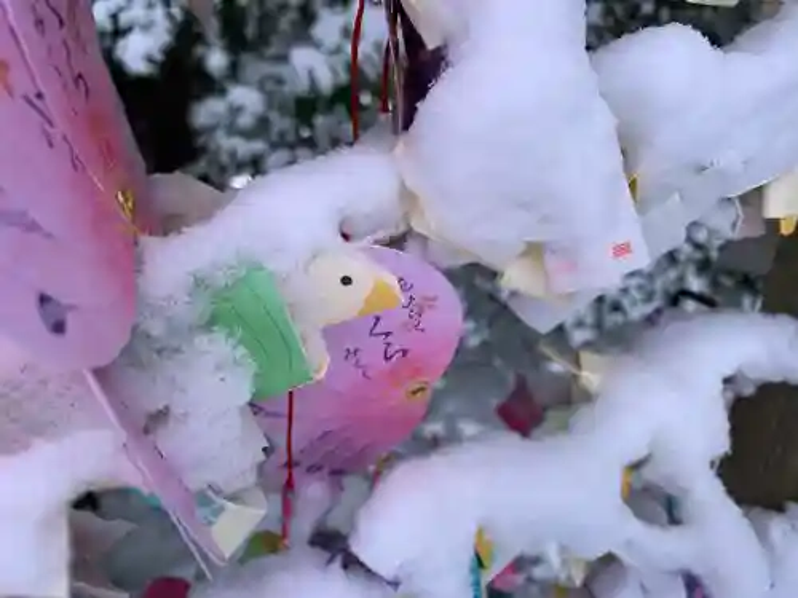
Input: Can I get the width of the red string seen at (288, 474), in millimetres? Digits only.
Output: 2
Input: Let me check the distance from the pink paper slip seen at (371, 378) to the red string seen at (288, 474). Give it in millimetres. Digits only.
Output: 61
